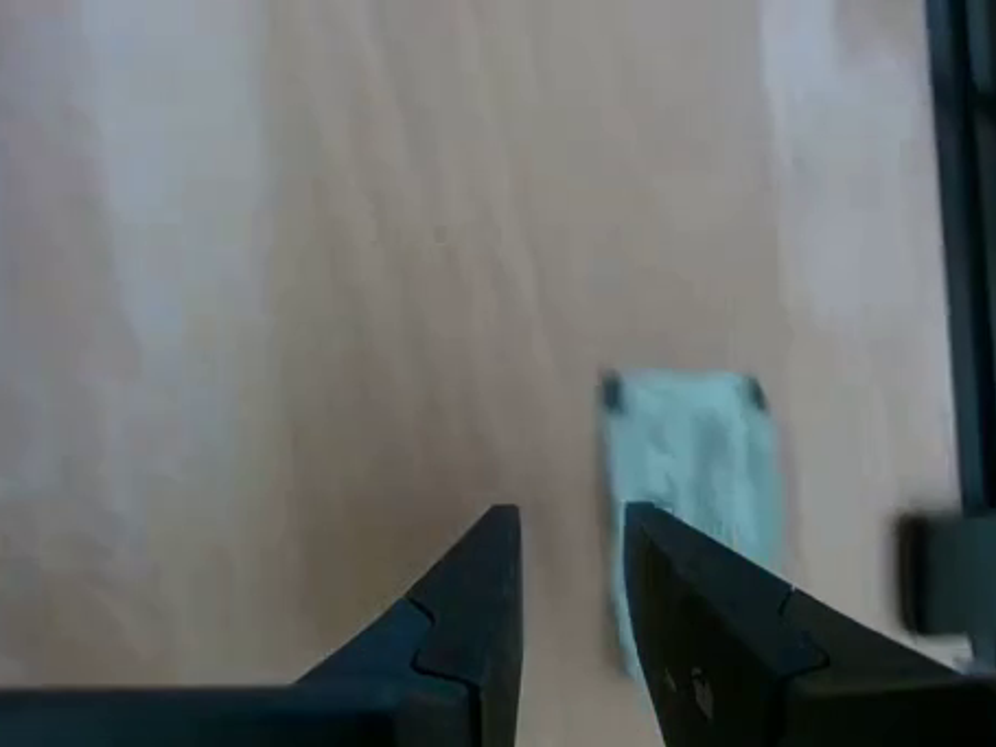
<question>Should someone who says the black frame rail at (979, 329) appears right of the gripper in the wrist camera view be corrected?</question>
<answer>no</answer>
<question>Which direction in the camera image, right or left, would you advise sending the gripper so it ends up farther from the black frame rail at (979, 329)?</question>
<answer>left</answer>
